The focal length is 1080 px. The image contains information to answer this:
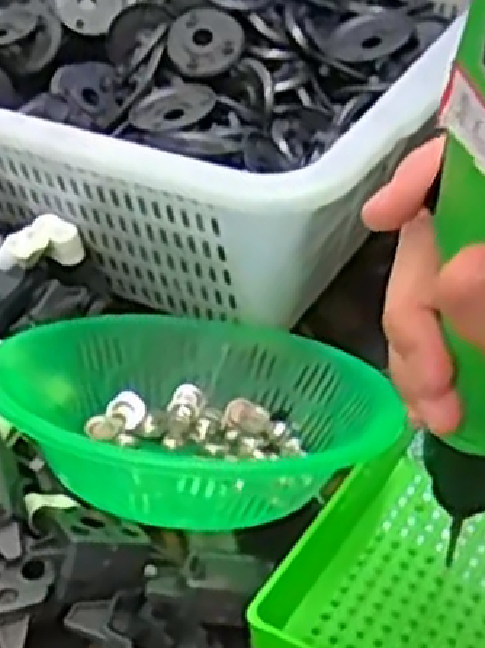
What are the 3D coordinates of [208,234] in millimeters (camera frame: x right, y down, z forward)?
(-15, -38, 463)

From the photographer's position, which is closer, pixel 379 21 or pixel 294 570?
pixel 294 570

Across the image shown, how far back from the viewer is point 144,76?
0.556 metres

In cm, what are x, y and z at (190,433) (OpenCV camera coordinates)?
(-2.2, 4.8, 46.6)

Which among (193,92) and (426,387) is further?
(193,92)

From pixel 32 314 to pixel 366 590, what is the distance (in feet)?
0.609

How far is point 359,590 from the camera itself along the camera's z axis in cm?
39.9

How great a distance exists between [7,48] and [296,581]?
1.121 feet

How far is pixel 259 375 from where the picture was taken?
48.8 centimetres

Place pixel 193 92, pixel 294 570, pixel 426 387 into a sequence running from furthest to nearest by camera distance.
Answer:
1. pixel 193 92
2. pixel 294 570
3. pixel 426 387

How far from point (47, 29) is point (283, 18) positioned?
0.126 m

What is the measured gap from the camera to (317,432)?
0.458m

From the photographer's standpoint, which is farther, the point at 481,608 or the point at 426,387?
the point at 481,608

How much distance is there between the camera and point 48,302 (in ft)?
1.550

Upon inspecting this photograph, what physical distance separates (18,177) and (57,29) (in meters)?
0.117

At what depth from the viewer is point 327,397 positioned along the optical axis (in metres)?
0.466

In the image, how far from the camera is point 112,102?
22.39 inches

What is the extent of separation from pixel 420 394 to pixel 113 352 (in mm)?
204

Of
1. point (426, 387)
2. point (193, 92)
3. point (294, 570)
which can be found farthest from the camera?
point (193, 92)

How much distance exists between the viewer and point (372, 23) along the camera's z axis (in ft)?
1.863

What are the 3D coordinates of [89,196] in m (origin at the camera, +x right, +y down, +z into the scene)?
(-0.069, -0.057, 0.484)

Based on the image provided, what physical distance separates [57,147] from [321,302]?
0.157 meters

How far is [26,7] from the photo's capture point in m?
0.580
